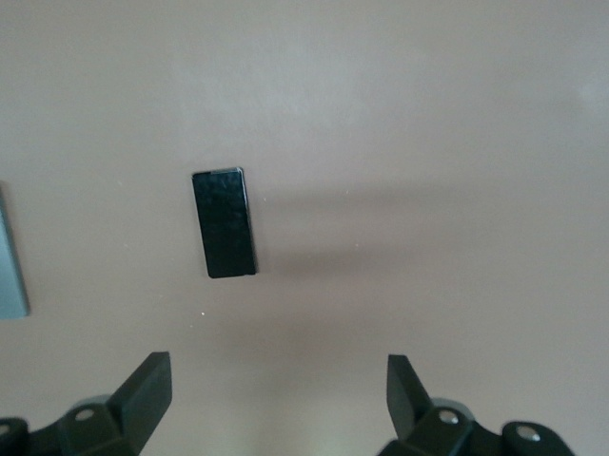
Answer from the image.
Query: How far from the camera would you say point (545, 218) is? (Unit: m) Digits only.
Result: 0.532
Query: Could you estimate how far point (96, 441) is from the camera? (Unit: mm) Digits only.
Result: 96
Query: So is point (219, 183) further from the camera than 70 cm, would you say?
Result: No.
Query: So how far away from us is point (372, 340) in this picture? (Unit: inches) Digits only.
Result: 22.7
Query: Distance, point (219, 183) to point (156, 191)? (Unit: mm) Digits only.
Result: 93
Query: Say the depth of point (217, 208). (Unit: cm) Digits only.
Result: 52.0
